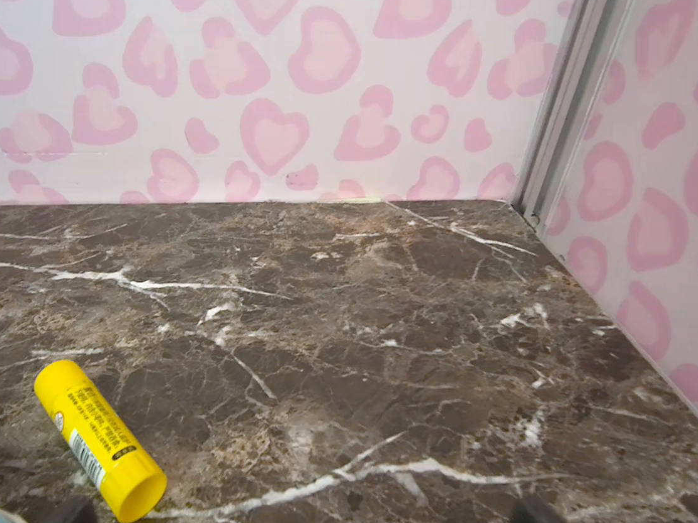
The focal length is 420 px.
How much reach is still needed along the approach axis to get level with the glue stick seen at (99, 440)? 8.8 cm
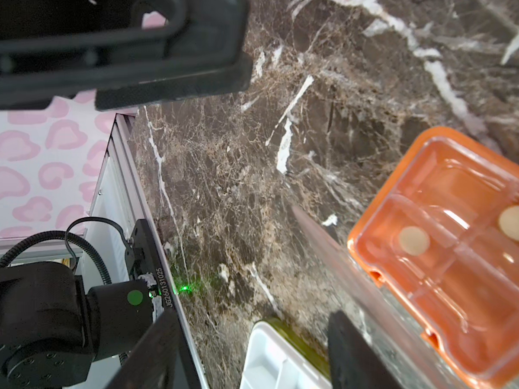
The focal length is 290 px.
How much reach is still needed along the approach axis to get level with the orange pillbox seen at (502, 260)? 1.3 cm
